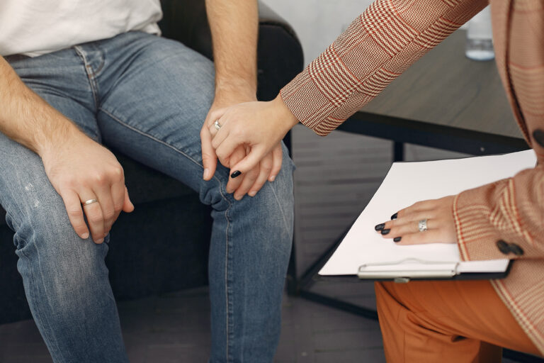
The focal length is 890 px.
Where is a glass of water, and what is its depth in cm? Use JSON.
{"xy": [480, 37], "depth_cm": 180.2}
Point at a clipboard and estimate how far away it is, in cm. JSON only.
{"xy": [418, 188], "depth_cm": 119.3}
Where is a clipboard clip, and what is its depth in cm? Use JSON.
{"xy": [408, 273], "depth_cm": 102.5}
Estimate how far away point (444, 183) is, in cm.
119.1
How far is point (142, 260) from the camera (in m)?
1.606
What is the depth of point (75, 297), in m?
1.259
